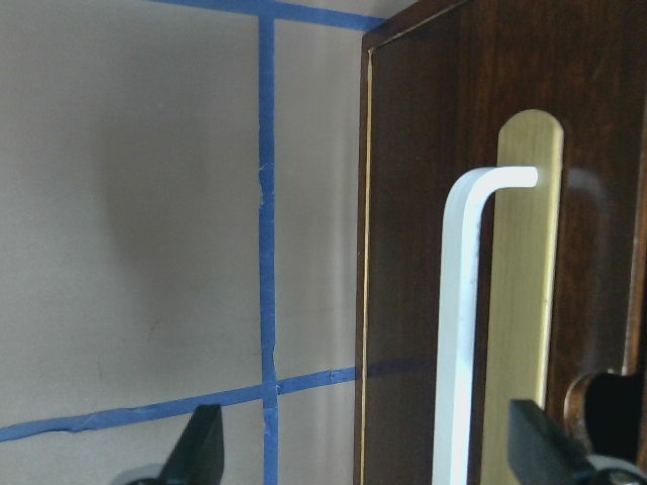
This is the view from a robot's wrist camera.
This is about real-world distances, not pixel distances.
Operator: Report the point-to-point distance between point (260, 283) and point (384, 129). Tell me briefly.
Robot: approx 4.9 in
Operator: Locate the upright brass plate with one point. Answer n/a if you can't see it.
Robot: (526, 303)
